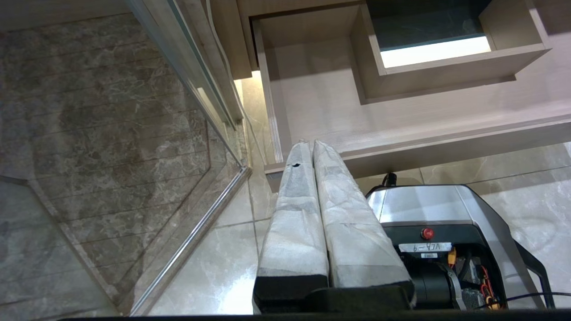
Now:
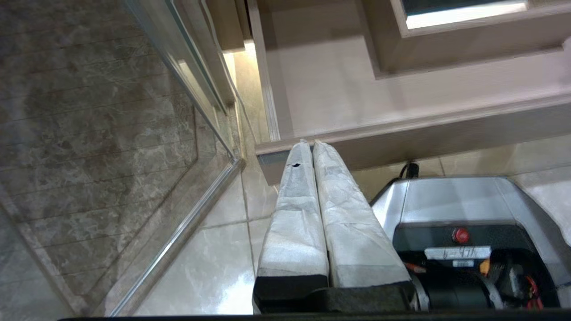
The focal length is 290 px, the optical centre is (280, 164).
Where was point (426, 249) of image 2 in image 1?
[400, 244]
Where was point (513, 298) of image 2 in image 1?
[472, 283]
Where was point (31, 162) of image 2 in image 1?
[67, 170]
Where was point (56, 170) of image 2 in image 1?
[88, 177]
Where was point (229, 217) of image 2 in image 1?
[238, 218]
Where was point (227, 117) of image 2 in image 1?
[236, 132]
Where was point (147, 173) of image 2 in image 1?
[167, 180]
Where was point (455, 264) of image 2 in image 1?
[422, 255]
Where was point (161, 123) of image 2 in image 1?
[178, 136]
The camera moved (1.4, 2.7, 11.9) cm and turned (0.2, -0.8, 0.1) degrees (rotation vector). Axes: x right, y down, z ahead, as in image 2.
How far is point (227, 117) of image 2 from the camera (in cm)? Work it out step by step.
Match in image 1: (236, 132)
Lens distortion: small
Without the rotation = (236, 132) rotated by (-0.2, 0.8, -0.1) degrees = (240, 133)
Disparity in y = 133 - 117 = 16 px
Pixels from centre = 133 - 164 = -31 px
Depth = (focal length * move down - pixels from centre * move ahead) / disparity = (290 * 2.7 - (-31) * 11.9) / 16 = (783 - (-368.9)) / 16 = 1151.9 / 16 = 72.0 cm
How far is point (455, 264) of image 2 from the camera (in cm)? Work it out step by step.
Match in image 1: (422, 255)
Lens distortion: small
Without the rotation = (422, 255) rotated by (-0.2, 0.8, -0.1) degrees = (427, 257)
Disparity in x = 427 - 455 = -28 px
Pixels from centre = 427 - 280 = 147 px
Depth = (focal length * move right - pixels from centre * move ahead) / disparity = (290 * 1.4 - 147 * 11.9) / (-28) = (406 - 1749.3) / (-28) = -1343.3 / (-28) = 48.0 cm
